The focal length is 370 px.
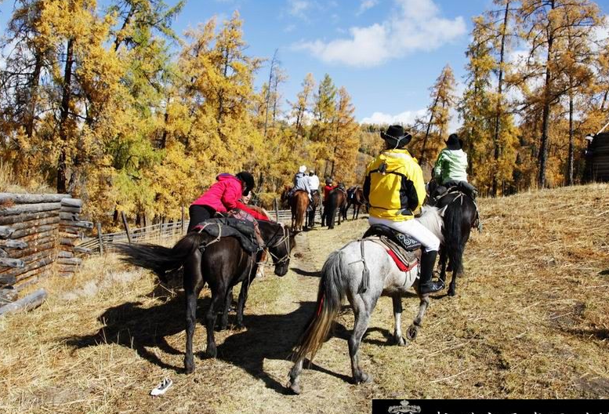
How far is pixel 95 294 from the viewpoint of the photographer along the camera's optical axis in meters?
7.96

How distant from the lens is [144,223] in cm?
2350

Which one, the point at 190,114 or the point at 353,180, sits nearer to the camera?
the point at 190,114

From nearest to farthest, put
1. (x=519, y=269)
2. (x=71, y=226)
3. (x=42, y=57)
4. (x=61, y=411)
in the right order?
(x=61, y=411) < (x=519, y=269) < (x=71, y=226) < (x=42, y=57)

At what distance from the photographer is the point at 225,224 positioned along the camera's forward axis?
545cm

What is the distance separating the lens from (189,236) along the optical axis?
502 cm

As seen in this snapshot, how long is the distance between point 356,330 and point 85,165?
1326 centimetres

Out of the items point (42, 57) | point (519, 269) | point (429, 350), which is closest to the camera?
point (429, 350)

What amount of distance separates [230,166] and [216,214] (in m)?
14.5

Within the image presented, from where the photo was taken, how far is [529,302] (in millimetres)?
5936

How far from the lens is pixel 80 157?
13.5 m

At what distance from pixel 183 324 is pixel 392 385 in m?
3.81

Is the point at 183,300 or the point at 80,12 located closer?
the point at 183,300

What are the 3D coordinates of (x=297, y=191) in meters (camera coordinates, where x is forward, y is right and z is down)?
(14.95, -0.30, -0.62)

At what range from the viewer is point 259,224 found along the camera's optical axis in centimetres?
675

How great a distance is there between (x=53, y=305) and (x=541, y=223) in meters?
11.6

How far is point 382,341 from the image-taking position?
5363 millimetres

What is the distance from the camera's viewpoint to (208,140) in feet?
62.6

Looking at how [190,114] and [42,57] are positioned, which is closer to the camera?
[42,57]

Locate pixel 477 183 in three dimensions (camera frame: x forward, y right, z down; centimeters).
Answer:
(2335, 1076, -144)

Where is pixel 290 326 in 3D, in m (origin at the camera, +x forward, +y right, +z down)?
(6.13, -0.24, 1.99)

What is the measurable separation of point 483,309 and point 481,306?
137mm

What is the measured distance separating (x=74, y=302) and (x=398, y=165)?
7217 mm
